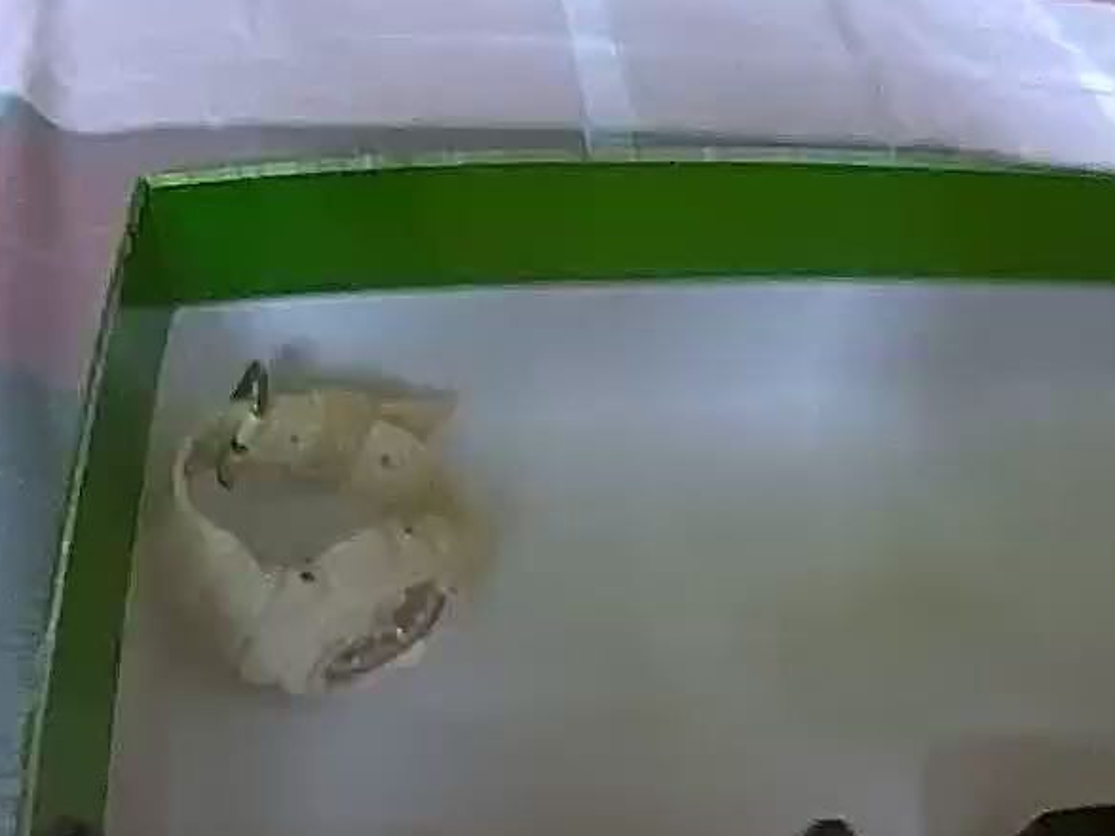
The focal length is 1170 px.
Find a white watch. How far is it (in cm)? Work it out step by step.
Pixel: (321, 544)
Opposite edges: (170, 512), (474, 558)
Size in the image = √((474 - 170)² + (558 - 512)²) = 307 px
True size ≈ 5.7 cm
Depth = focal length × true size / size in the image = 1170 × 5.7 / 307 = 21.7 cm
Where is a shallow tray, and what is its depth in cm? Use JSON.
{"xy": [711, 221], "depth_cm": 24.0}
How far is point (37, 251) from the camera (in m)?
0.323
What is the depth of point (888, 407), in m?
0.280
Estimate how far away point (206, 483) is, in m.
0.218
